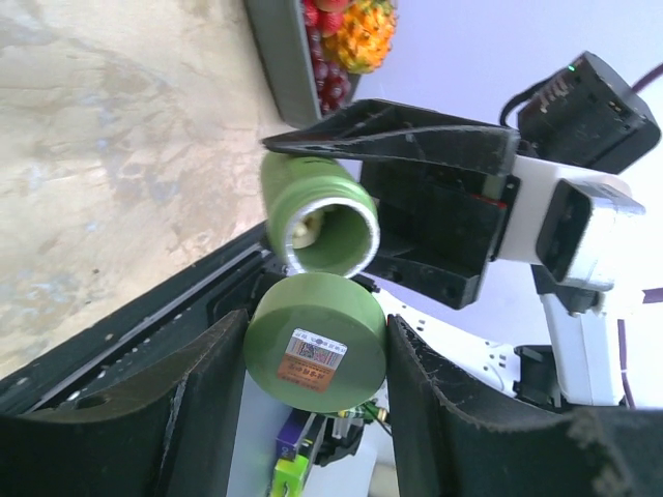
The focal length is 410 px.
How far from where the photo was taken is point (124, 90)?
26.5 cm

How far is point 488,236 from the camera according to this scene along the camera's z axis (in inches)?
8.53

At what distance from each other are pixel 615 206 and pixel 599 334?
0.811 ft

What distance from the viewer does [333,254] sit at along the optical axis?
0.182 m

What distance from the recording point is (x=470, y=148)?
0.640ft

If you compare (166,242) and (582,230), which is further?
(166,242)

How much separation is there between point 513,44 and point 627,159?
0.446 m

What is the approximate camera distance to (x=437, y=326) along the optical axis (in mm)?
480

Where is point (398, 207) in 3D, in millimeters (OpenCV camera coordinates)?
(38, -28, 253)

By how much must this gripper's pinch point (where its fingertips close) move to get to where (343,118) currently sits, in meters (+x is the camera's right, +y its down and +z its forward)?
(0.011, -0.101, 0.082)

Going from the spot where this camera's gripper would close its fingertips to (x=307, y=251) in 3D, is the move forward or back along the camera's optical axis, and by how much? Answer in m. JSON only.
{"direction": "forward", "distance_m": 0.034}

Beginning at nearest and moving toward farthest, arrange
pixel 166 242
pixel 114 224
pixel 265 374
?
1. pixel 265 374
2. pixel 114 224
3. pixel 166 242

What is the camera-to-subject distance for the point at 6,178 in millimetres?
205

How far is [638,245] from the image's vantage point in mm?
173

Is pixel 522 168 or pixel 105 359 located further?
pixel 105 359

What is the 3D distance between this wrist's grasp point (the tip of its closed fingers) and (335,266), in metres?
0.035

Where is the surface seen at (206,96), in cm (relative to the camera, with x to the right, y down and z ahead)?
(-11.5, -13.6, 35.3)

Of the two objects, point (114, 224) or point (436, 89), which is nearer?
point (114, 224)

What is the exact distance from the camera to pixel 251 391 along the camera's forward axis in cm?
7.8

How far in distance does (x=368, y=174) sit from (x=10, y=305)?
22.1cm

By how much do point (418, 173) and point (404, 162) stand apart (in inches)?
0.45

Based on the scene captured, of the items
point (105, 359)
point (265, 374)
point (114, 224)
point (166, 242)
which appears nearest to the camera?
point (265, 374)

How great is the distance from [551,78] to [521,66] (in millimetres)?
421

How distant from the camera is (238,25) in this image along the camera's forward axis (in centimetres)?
37.4

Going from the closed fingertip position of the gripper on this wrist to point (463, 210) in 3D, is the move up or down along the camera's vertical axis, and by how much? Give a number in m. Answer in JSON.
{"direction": "up", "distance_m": 0.047}

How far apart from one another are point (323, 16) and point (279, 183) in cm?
35.8

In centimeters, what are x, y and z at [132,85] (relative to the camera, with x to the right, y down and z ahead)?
(-13.9, -11.2, 27.0)
